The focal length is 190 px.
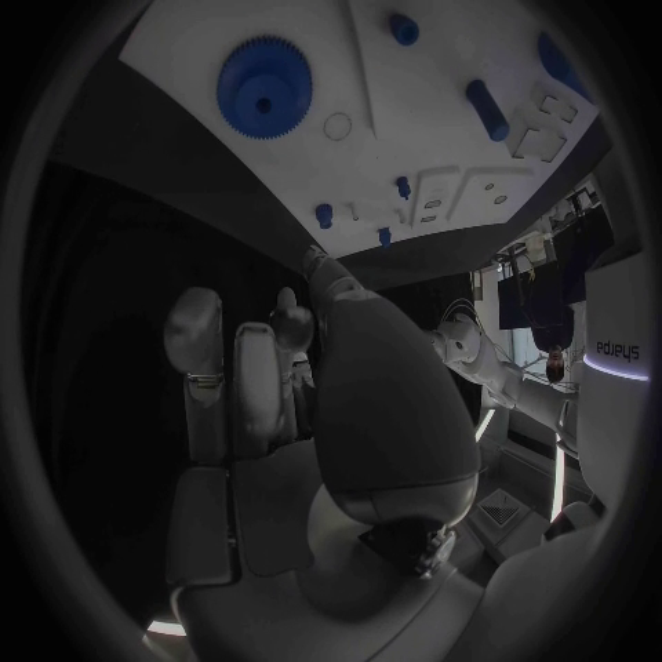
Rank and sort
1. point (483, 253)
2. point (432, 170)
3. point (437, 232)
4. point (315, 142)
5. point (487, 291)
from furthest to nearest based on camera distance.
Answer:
point (487, 291), point (483, 253), point (437, 232), point (432, 170), point (315, 142)

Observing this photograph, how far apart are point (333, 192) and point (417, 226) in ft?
0.58

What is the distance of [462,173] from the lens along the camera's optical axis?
0.16 meters

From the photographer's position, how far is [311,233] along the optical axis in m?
0.28

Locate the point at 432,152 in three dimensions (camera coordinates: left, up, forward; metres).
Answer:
(-0.109, 0.149, 0.140)

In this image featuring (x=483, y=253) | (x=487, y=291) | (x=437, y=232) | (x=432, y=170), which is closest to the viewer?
(x=432, y=170)

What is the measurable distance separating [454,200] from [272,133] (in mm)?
251

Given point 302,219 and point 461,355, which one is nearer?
point 302,219

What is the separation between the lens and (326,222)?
0.22 meters

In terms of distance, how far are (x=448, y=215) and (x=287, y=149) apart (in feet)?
0.85

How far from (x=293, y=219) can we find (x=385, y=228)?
155 mm

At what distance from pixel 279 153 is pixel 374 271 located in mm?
409

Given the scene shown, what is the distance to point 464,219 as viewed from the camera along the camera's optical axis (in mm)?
255

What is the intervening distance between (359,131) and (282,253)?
9.25 inches

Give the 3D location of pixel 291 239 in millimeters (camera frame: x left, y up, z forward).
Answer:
(59, 122, 290)

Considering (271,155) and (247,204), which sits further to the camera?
(247,204)

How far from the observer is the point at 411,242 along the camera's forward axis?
1.147 ft

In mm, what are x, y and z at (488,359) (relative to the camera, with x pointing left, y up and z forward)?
(-415, -59, 365)

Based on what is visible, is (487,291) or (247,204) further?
(487,291)

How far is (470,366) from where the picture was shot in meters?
0.38

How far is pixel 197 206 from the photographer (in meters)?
0.17

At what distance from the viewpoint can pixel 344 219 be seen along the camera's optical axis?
25.4cm

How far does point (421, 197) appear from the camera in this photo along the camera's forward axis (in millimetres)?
201
